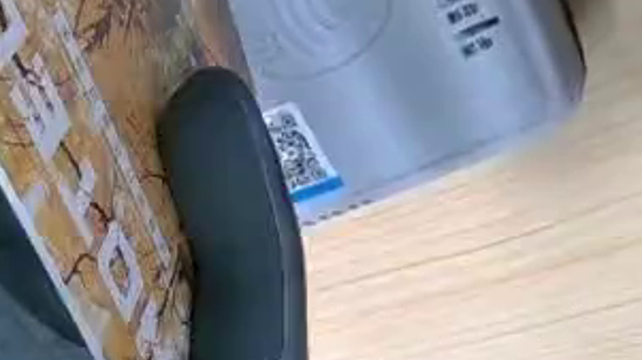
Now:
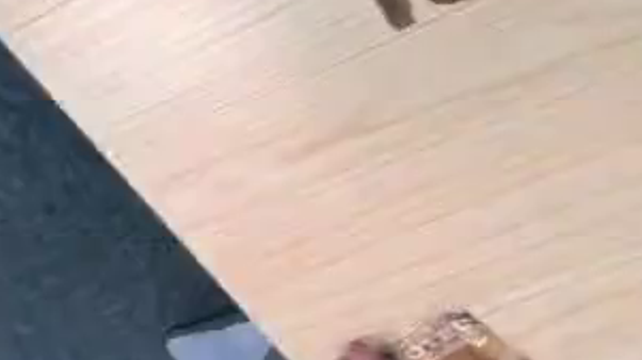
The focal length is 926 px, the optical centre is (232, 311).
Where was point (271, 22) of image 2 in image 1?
[539, 332]
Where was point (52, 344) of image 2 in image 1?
out of view
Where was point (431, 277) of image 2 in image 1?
out of view
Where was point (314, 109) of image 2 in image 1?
out of view
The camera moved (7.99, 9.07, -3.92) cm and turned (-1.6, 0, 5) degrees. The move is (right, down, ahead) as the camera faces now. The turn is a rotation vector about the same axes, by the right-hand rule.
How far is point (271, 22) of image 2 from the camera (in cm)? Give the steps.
In image 1: (539, 332)
Lens distortion: small
Without the rotation = (539, 332) rotated by (1.6, 0, -5) degrees = (539, 279)
Shift in x = 539 - 271 = 268 px
Pixels from centre = 539 - 232 = 307 px
Depth = (focal length · move right - pixels from centre · move ahead) / shift = (926 · 7.99 - 307 · (-3.92)) / 268 = (7398.74 - (-1203.44)) / 268 = 8602.18 / 268 = 32.1 cm
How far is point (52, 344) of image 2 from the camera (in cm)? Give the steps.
In image 1: out of view, so can't triangulate
Estimated depth ≈ 172.0 cm
